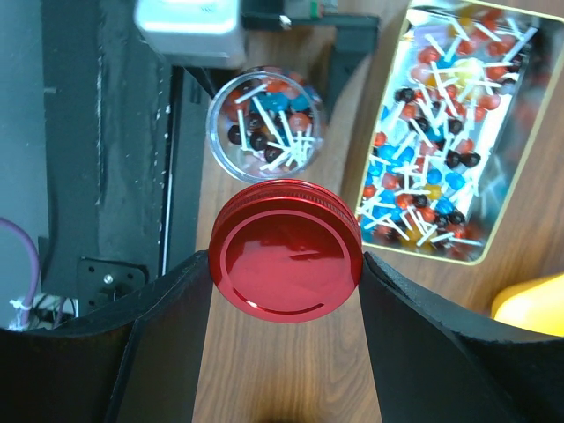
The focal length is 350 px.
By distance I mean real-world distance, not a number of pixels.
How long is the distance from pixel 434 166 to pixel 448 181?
0.018 m

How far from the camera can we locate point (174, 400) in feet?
0.320

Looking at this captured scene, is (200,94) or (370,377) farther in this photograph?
(370,377)

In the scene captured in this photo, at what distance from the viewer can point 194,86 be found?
0.309m

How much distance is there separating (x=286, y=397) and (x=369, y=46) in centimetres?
38.2

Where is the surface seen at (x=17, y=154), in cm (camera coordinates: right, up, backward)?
(-25.5, 5.8, -32.1)

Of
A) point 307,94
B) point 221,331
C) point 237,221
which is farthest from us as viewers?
point 221,331

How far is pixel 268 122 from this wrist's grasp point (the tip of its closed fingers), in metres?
0.133

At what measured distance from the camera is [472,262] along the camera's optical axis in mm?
290

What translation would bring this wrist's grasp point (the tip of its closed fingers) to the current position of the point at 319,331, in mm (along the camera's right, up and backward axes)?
(35, -107, -228)

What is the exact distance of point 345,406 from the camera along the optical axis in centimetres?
40.8

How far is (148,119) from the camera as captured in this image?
312 mm

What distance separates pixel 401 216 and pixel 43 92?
33.9 cm

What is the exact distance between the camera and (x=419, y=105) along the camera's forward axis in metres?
0.288

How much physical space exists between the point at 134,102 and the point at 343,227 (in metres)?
0.259

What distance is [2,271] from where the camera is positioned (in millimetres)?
359

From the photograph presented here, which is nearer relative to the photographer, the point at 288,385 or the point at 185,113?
the point at 185,113

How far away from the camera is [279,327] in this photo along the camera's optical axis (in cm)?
37.7

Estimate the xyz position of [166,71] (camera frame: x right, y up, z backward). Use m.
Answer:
(-0.106, 0.126, -0.299)

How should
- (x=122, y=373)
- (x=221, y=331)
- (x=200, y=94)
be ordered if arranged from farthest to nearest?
(x=221, y=331)
(x=200, y=94)
(x=122, y=373)

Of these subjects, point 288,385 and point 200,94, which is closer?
point 200,94

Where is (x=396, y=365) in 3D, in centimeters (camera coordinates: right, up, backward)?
(3.0, -4.1, -9.6)

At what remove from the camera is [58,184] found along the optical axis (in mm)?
329

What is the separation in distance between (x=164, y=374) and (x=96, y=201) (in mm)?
294

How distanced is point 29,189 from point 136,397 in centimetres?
34.4

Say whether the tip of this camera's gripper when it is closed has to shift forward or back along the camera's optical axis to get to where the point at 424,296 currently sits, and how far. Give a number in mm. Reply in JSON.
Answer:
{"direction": "back", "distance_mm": 56}

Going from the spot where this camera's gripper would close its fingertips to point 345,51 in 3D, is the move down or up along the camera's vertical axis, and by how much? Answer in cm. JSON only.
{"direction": "up", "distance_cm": 10.7}
